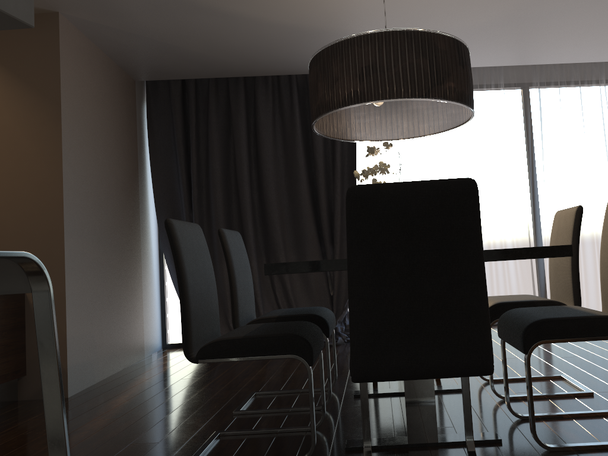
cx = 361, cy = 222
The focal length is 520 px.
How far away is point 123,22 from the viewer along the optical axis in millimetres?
3644

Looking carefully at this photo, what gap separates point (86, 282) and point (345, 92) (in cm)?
248

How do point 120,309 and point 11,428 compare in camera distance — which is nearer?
point 11,428

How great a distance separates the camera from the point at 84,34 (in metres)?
3.79

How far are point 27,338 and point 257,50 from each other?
267 cm

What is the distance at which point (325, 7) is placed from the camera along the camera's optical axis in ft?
11.8

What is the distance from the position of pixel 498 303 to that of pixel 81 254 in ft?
9.07

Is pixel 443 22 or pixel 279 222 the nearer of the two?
pixel 443 22

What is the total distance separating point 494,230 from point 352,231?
4.13 meters

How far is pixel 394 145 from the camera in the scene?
5307 millimetres

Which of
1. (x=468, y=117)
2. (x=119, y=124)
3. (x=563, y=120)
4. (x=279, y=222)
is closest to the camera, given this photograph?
(x=468, y=117)

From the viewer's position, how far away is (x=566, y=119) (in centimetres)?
548

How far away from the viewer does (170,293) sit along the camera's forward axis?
204 inches

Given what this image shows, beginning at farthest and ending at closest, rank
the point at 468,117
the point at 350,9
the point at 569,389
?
the point at 350,9 → the point at 569,389 → the point at 468,117

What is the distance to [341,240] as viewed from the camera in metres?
5.11

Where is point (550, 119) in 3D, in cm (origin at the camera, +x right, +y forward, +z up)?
(199, 552, 109)

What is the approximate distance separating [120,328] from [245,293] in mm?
1843

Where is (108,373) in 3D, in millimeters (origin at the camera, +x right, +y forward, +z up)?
(-1873, 3872, -1119)

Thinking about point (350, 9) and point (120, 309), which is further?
point (120, 309)

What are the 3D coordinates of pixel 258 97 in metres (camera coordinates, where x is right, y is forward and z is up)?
(-0.99, 5.05, 1.21)

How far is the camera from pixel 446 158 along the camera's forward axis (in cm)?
535

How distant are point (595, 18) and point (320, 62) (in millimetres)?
2747

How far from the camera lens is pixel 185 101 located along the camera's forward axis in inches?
201
